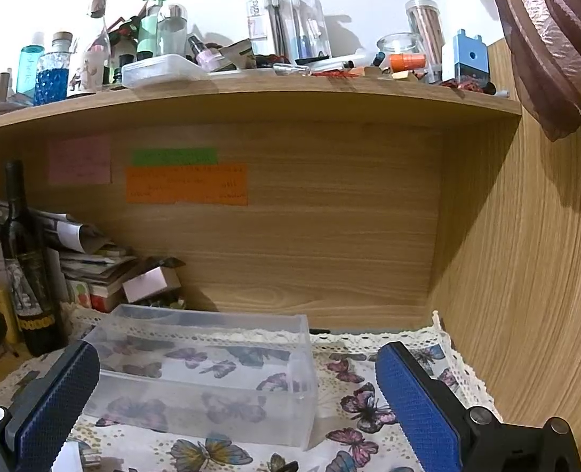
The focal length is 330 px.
Q1. What distance is point (266,140) from the camera at (centimetres)?
A1. 49.1cm

Q2. how far between point (190,420) and point (208,451)
Measure in centimetres.
A2. 3.7cm

Q3. Next: depth of point (238,251) minus depth of point (208,451). Measure in centimetres.
A3. 26.9cm

Q4. Point (257,50) is further than point (190,420) by how much (centimetres)?
A4. 15.7cm

Q5. how much deeper in the frame is point (79,158) than point (289,38)
Measure in centimetres.
A5. 6.7cm

